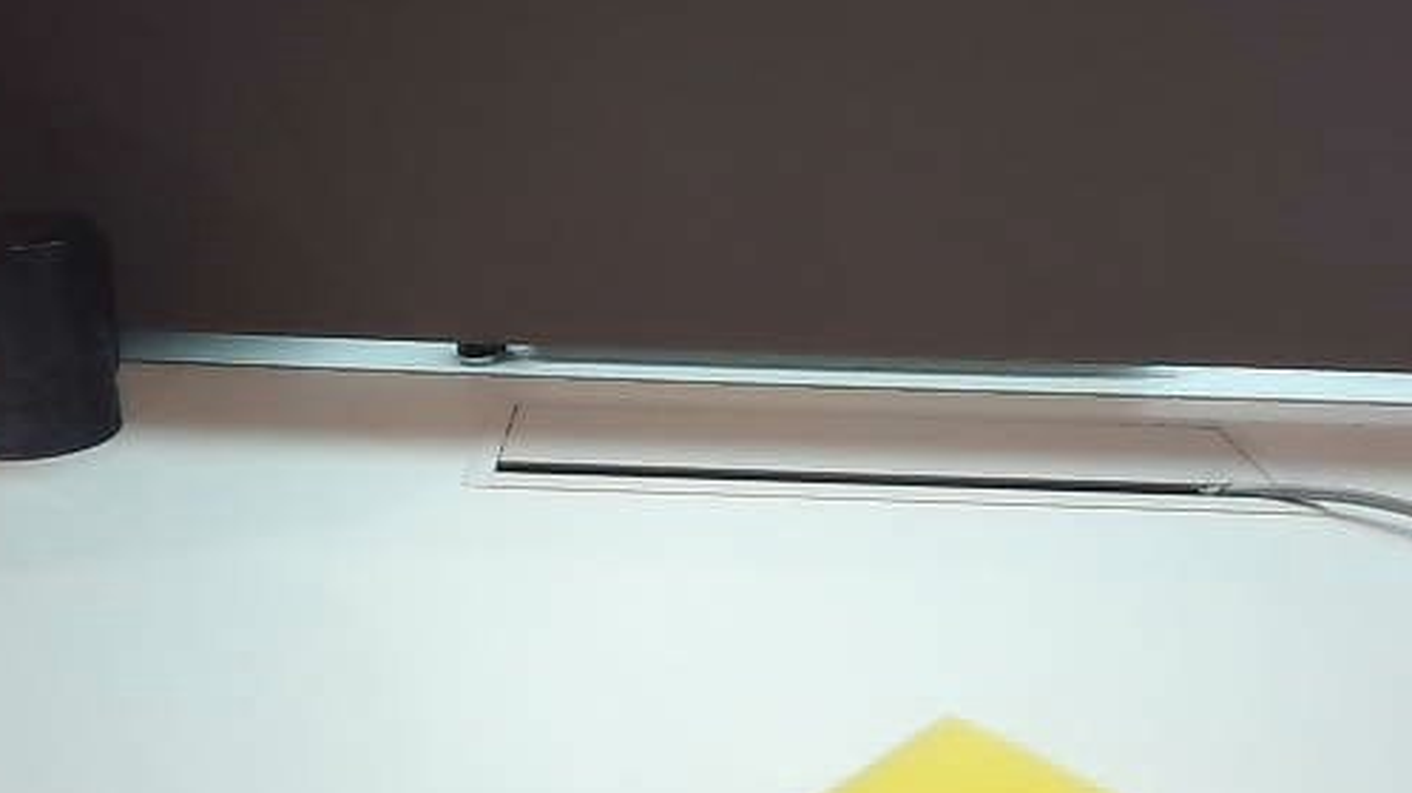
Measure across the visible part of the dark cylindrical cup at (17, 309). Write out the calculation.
True size ≈ 11.1 cm
Edges: (8, 218), (32, 456)
Size in the image = √((32 - 8)² + (456 - 218)²) = 239 px
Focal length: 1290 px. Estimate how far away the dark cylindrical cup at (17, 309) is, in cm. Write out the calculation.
Distance = focal length · true size / size in the image = 1290 · 11.1 / 239 = 59.9 cm
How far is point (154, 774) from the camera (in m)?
0.393
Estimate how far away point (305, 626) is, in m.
0.477
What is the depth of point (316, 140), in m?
0.675
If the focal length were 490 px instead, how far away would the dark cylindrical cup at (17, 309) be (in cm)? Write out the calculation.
Distance = focal length · true size / size in the image = 490 · 11.1 / 239 = 22.8 cm
